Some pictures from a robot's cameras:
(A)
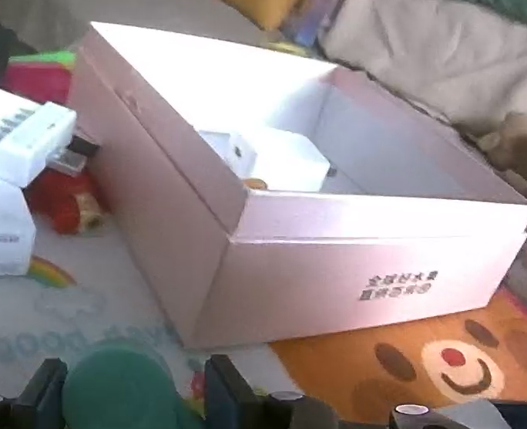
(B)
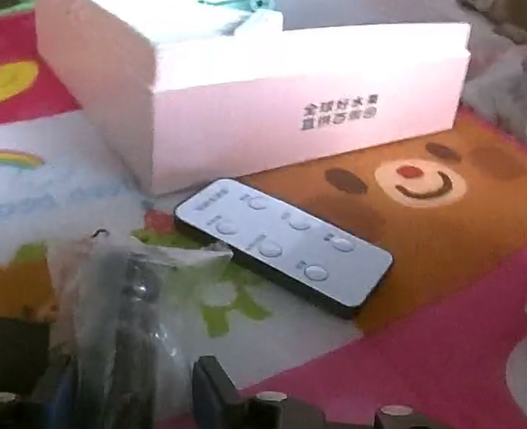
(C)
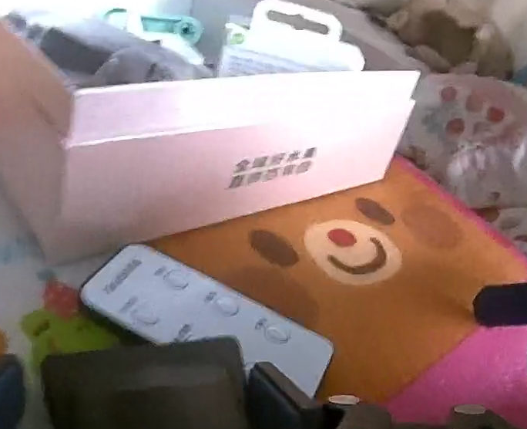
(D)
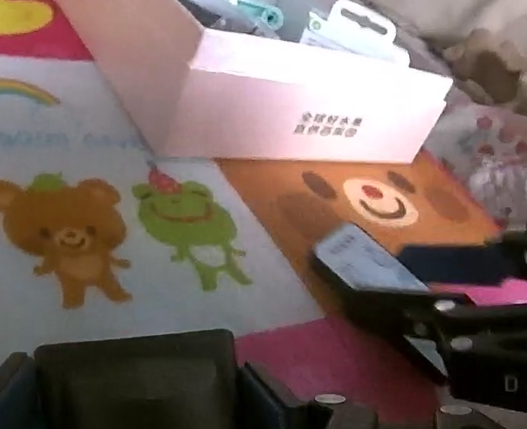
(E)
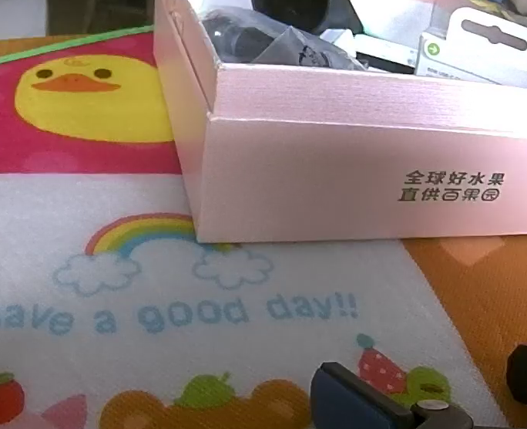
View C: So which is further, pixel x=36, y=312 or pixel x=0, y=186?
I think pixel x=0, y=186.
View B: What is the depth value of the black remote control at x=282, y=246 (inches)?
Close to 8.7 inches.
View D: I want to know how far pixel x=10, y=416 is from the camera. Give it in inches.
I'd estimate 4.1 inches.
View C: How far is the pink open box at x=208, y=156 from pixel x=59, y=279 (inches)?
~2.8 inches
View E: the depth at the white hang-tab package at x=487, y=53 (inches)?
Roughly 9.2 inches from the viewpoint.
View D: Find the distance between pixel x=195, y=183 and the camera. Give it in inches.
The camera is 10.6 inches from pixel x=195, y=183.
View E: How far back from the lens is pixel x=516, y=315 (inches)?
I'd estimate 8.1 inches.
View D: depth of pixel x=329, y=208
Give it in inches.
11.9 inches or so.
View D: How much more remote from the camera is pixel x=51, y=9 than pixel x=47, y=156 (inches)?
Close to 4.9 inches.
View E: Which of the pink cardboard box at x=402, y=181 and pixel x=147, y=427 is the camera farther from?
It would be the pink cardboard box at x=402, y=181.
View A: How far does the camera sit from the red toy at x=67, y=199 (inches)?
Looks like 9.9 inches.
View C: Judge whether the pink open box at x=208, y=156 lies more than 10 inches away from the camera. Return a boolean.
false
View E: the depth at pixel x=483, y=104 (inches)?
8.0 inches from the camera.
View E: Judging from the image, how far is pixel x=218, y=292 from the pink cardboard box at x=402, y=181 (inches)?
I get 3.2 inches.
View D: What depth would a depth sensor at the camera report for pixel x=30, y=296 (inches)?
Approximately 7.0 inches.
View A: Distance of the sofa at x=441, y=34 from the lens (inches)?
Around 45.0 inches.
